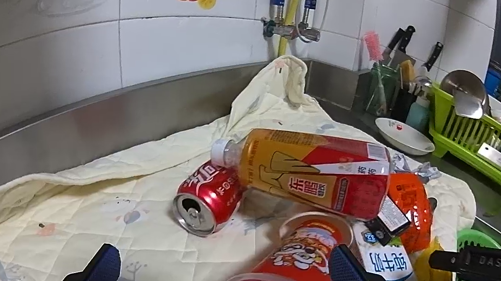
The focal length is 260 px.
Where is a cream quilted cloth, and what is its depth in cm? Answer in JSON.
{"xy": [55, 205], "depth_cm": 28.8}
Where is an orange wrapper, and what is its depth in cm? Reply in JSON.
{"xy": [411, 205], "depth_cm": 26.9}
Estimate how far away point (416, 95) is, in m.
0.622
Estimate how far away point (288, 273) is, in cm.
16.1
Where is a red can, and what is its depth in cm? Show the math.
Pixel: (208, 197)
Endpoints: (187, 177), (228, 221)
Size in pixels = √((228 − 187)² + (221 − 177)²) = 60 px
Actual size ≈ 6.2 cm
Depth = focal length × actual size / size in pixels = 260 × 6.2 / 60 = 26.9 cm
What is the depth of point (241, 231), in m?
0.294
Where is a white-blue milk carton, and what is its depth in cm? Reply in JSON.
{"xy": [386, 268], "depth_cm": 20.2}
